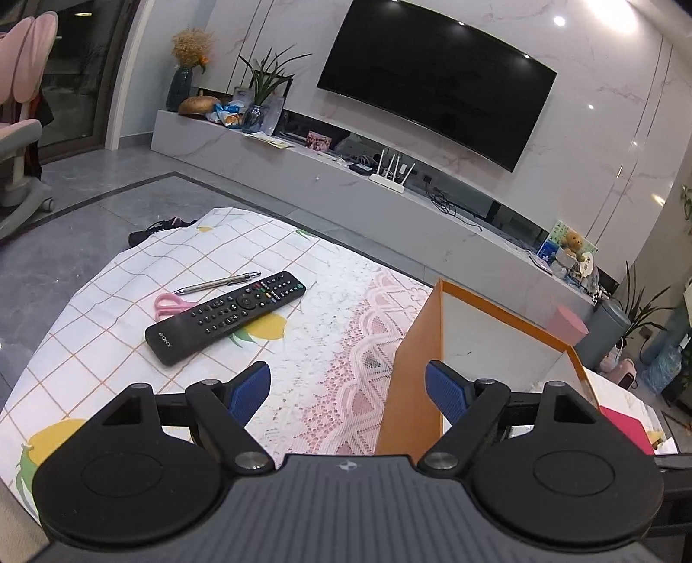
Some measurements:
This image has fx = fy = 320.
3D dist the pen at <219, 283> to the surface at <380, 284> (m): 0.27
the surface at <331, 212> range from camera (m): 1.73
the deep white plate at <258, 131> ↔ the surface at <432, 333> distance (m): not in the image
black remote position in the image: <225, 316>
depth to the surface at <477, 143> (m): 1.50
